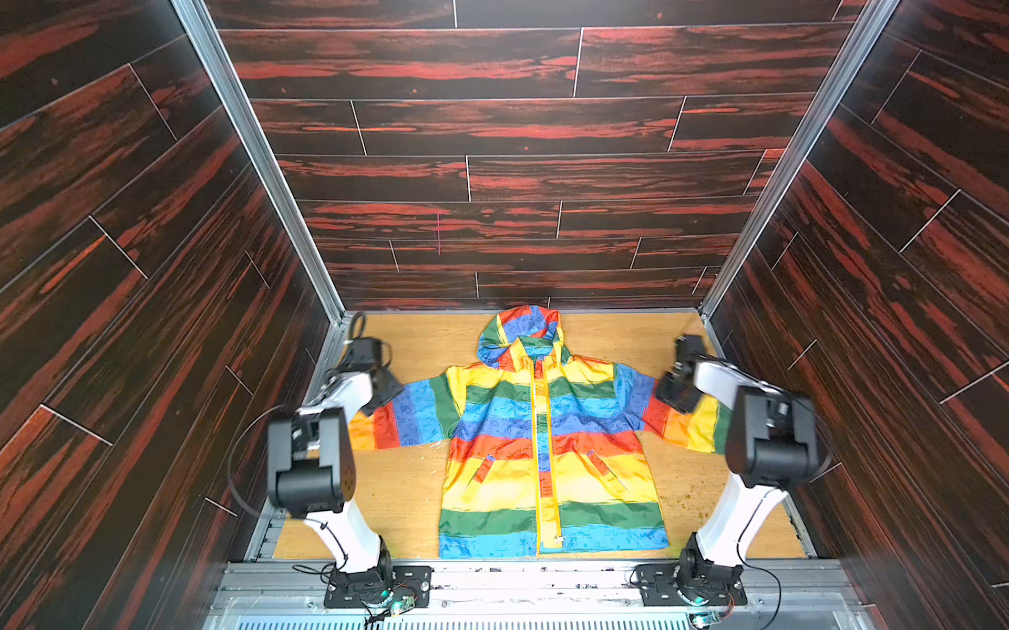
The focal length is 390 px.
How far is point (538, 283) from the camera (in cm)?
116.2
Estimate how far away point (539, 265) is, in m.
1.100
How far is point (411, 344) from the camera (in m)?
1.179
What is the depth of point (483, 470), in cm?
90.3
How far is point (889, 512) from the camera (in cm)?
67.1
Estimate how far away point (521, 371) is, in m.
1.059
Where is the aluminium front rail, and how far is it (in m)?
(835, 595), 0.746 m
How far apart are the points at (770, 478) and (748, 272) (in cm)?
72.6
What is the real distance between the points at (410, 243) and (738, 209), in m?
0.859
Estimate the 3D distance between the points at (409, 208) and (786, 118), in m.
0.865
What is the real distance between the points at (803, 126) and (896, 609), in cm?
94.3
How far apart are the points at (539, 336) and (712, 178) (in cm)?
58.3
